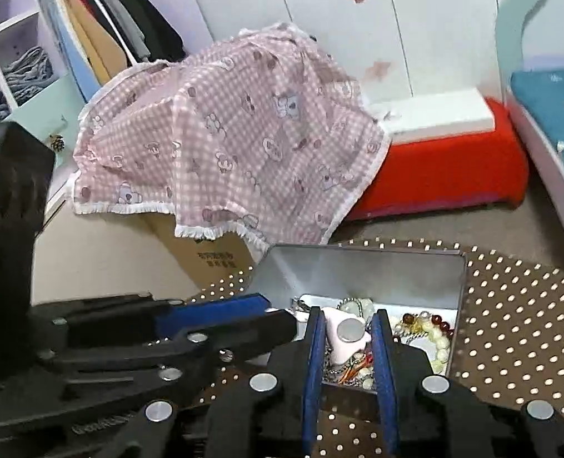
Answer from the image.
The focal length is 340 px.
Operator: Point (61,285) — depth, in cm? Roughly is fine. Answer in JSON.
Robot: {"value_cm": 80}
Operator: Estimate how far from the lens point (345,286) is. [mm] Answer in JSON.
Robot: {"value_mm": 258}
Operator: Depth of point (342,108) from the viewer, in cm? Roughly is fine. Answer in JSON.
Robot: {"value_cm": 110}
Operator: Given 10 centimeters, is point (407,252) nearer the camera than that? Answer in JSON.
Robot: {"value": false}
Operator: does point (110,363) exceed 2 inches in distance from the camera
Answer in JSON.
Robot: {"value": true}
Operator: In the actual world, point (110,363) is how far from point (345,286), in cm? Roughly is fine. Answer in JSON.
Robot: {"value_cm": 19}
